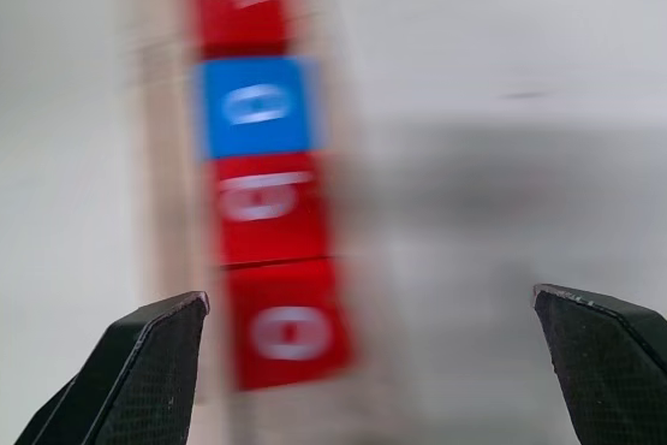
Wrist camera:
the red block at (291,334) grasp width: 3.0 cm
true width of the blue block at (256,100): 3.4 cm
distance between the red block at (291,334) and the blue block at (256,100): 7.1 cm
the red block at (291,334) z distance from camera: 12.6 cm
